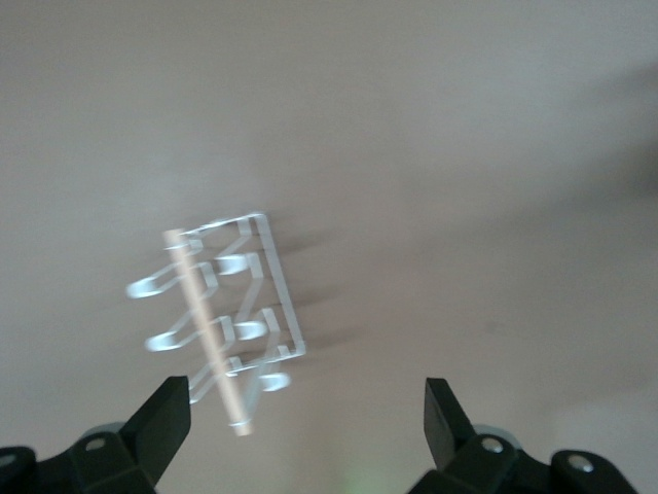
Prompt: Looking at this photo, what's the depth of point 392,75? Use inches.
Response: Estimated at 22.0 inches.

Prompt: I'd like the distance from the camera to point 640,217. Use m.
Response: 0.599 meters from the camera.

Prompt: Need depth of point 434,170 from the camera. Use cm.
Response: The depth is 58.2 centimeters.

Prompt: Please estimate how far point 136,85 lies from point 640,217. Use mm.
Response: My estimate is 765 millimeters.

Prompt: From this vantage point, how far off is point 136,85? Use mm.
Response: Estimated at 555 millimeters.

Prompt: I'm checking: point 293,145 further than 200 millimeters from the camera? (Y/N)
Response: Y

